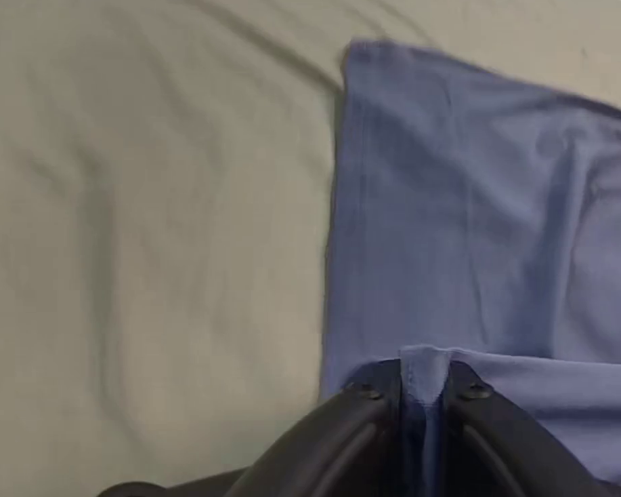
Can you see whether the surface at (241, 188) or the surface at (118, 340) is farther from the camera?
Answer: surface at (241, 188)
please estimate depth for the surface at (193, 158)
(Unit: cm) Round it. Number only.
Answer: 27
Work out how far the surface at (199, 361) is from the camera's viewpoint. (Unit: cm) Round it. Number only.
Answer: 20
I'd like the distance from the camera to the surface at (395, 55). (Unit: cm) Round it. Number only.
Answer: 33
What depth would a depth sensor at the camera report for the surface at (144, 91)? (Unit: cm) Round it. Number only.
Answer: 30
